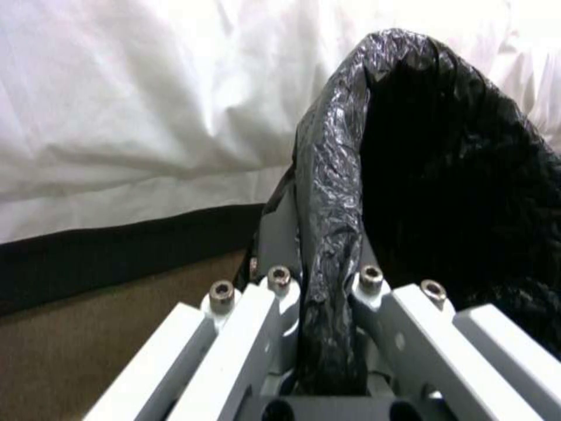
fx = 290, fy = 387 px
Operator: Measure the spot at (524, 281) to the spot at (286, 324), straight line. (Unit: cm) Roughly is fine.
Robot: 20
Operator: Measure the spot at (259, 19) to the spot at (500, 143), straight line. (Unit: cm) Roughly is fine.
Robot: 17
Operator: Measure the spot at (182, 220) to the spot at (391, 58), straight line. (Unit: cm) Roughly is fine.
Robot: 25
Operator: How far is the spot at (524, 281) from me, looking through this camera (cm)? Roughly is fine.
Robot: 20
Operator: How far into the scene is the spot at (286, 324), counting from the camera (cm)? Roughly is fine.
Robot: 9
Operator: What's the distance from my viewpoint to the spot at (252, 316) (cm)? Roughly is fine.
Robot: 8
